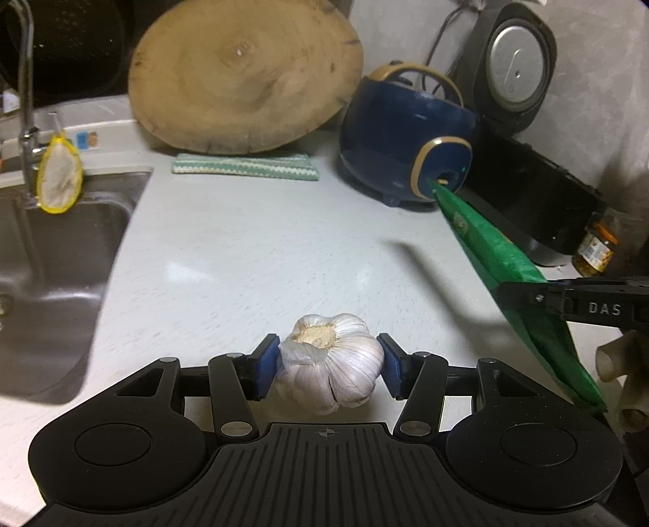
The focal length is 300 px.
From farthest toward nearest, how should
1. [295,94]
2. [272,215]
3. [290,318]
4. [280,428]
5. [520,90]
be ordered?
[520,90] > [295,94] > [272,215] > [290,318] > [280,428]

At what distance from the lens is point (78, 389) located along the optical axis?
0.147m

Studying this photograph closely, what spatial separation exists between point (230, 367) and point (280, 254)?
0.225 meters

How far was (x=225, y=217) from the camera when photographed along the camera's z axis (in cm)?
34.6

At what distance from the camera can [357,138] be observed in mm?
424

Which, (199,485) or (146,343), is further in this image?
(146,343)

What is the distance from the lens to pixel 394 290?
308 millimetres

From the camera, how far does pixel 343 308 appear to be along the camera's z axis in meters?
0.272

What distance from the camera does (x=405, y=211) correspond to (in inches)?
18.31

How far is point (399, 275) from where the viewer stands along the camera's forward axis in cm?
33.1

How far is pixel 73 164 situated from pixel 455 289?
565 millimetres

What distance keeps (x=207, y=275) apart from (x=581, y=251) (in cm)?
69.4

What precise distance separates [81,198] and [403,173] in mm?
495

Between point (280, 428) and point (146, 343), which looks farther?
point (146, 343)

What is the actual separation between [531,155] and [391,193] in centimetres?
25.3

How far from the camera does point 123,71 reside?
35.1cm

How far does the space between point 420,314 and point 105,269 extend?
0.494 metres

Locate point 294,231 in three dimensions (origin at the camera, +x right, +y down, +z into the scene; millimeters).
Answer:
(-36, -43, 352)

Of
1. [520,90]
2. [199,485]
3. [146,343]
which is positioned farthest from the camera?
[520,90]

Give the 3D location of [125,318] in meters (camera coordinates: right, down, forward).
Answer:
(-0.160, 0.040, 0.204)

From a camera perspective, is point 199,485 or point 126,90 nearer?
point 199,485

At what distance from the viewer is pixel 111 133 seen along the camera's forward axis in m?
0.421

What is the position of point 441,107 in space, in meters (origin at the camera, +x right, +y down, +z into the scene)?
(0.157, -0.217, 0.350)
